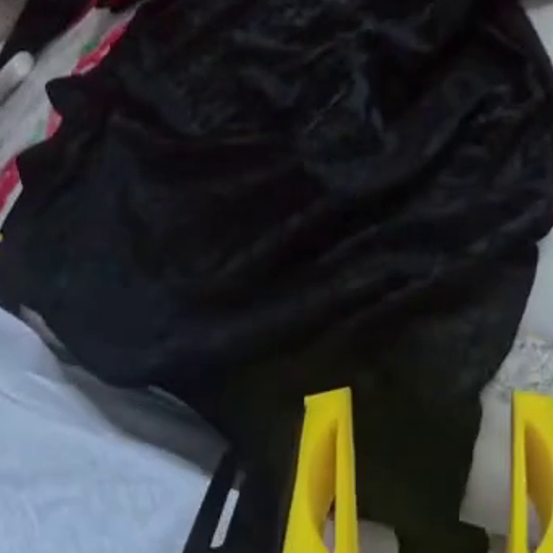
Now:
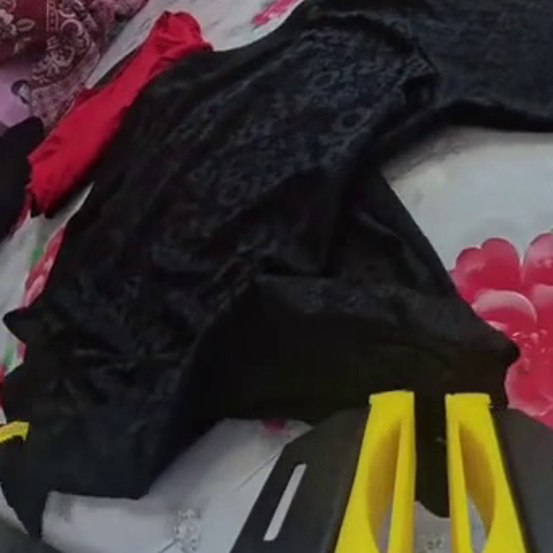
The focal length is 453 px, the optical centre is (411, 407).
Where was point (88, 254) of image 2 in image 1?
[158, 31]
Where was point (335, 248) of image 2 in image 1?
[454, 49]
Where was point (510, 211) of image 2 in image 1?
out of view
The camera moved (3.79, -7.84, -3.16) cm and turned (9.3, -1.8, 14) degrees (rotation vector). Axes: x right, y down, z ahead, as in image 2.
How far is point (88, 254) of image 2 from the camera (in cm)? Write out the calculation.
In image 1: (158, 31)
Lens distortion: too large to triangulate
Estimated depth ≈ 43.6 cm
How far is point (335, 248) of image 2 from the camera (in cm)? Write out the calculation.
In image 1: (454, 49)
Lens distortion: too large to triangulate
Estimated depth ≈ 30.5 cm
